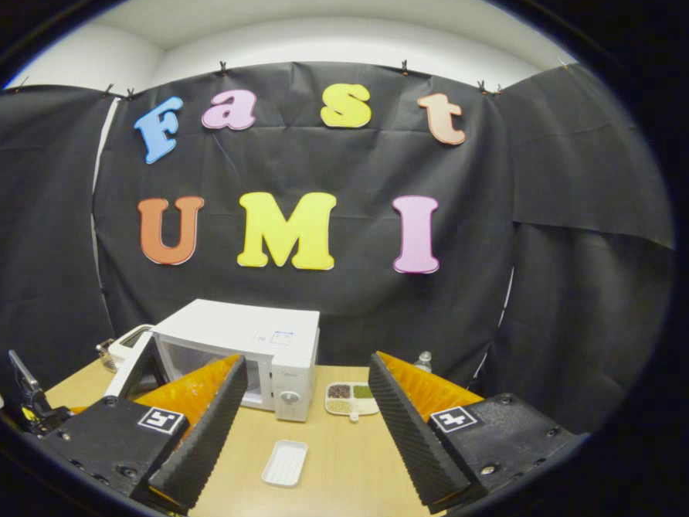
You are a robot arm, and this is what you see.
Question: Is the point at (444, 175) less than 50 cm out from the lens? (Y/N)
Answer: N.

Question: Report the point-to-point distance between the point at (422, 186) and the point at (361, 381). Give it in centimeters. Digits only.
Answer: 80.4

Question: the point at (296, 443) further from lens than the point at (412, 317)
(Y/N)
Answer: N.

Question: What's the distance from my viewpoint to the point at (361, 381) (centimeters)? Digits only.
Answer: 74.4

